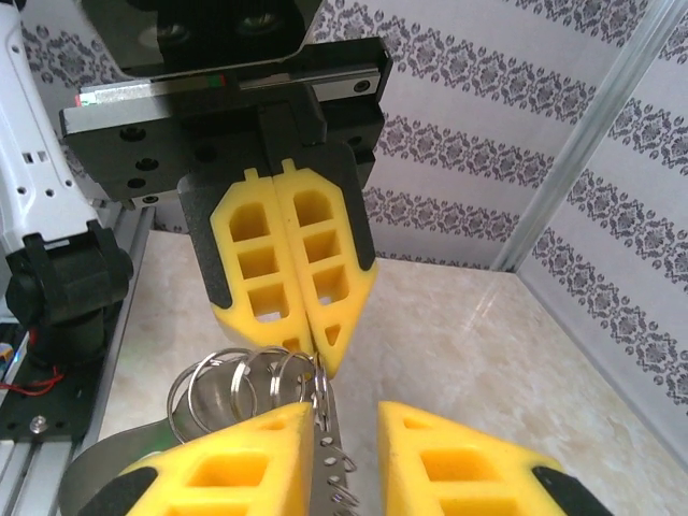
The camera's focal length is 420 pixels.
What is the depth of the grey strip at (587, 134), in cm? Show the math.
Physical size: about 4.9 cm
Opposite edges: (576, 127), (599, 141)
Apparent size = sqrt((599 - 576)^2 + (141 - 127)^2) = 27 px
Distance = focal length * physical size / apparent size = 420 * 4.9 / 27 = 76.2 cm
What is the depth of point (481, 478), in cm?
7.0
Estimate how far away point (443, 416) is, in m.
0.513
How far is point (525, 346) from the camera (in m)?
0.681
